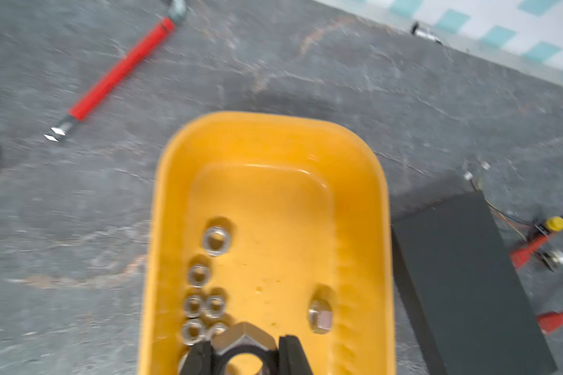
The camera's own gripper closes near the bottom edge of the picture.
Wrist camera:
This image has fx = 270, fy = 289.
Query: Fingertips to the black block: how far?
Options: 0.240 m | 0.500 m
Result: 0.240 m
